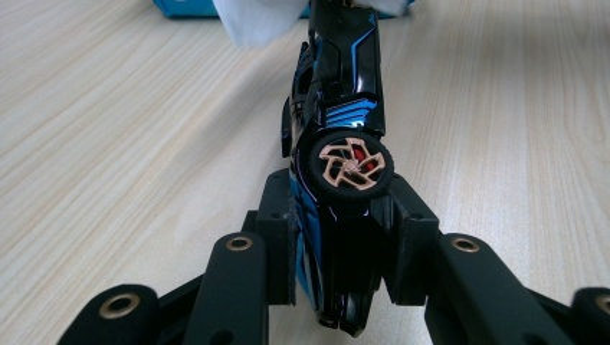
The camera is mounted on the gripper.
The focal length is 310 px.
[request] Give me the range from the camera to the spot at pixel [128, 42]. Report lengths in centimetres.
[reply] The spot at pixel [128, 42] lies at roughly 23.6 cm from the camera.
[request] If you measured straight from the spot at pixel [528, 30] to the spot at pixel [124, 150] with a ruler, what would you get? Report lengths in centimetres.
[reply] Straight-line distance, the spot at pixel [528, 30] to the spot at pixel [124, 150]: 29.0 cm.
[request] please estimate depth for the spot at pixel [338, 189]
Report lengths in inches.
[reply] The z-distance from the camera to the spot at pixel [338, 189] is 2.6 in.
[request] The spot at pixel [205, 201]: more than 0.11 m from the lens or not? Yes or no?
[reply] Yes.
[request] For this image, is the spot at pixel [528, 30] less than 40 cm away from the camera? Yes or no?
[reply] Yes.
